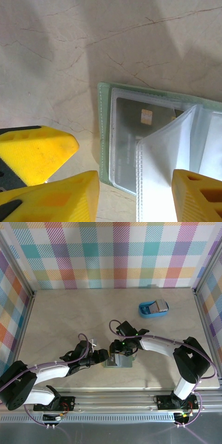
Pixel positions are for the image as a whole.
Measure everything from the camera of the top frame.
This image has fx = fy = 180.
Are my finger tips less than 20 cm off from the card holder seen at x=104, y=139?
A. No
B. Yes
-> B
